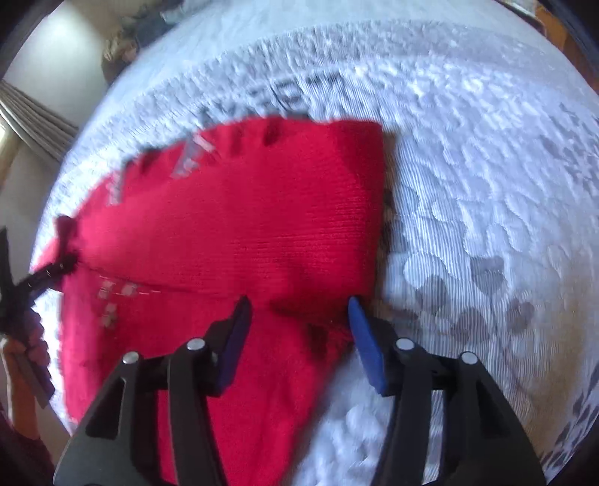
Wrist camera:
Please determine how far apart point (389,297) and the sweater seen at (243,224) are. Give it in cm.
11 centimetres

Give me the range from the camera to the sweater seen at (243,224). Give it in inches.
6 inches

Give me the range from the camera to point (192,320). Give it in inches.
6 inches

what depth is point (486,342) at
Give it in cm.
9 centimetres

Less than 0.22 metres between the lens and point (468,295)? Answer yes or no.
Yes

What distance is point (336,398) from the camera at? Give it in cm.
11 centimetres

